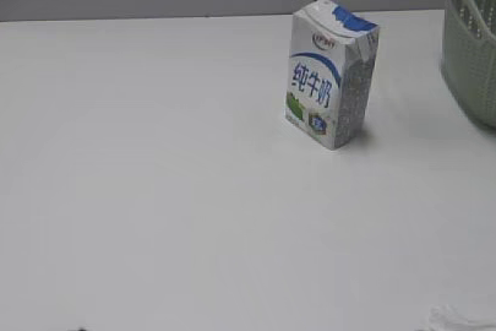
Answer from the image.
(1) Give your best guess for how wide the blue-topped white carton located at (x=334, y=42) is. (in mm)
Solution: 68 millimetres
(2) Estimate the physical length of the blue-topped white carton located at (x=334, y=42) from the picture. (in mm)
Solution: 108 millimetres
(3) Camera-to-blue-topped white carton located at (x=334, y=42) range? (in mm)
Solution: 457 millimetres
